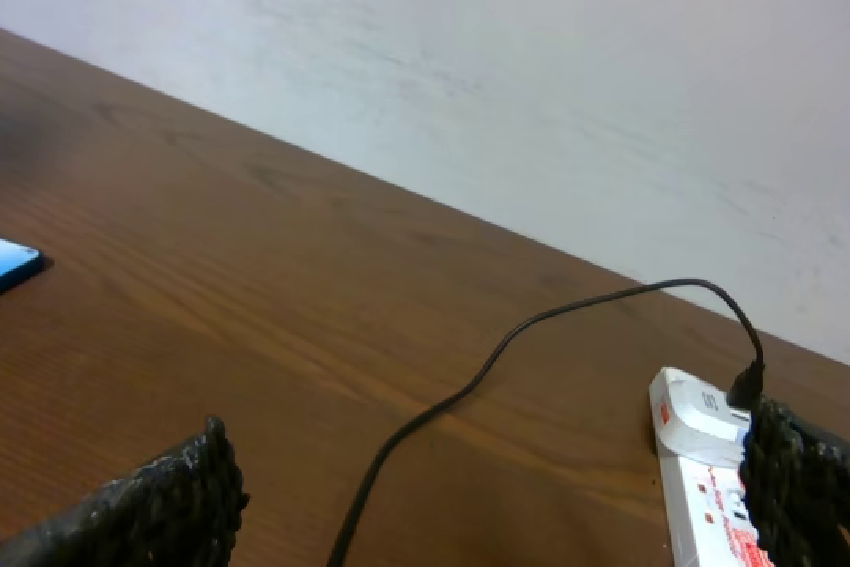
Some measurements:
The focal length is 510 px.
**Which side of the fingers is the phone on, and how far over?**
29.3 cm left.

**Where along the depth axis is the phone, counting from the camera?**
31.7 cm.

